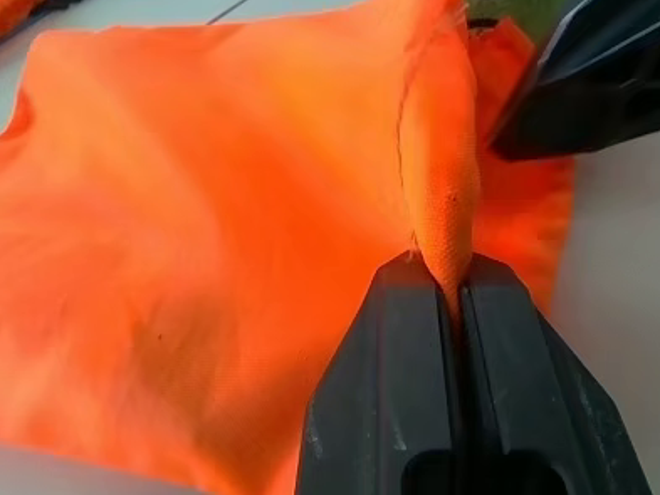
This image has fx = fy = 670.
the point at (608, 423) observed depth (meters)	0.063
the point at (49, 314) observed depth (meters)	0.137
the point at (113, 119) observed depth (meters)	0.181
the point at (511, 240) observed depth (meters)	0.131
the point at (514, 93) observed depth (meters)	0.111
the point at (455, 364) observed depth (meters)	0.074
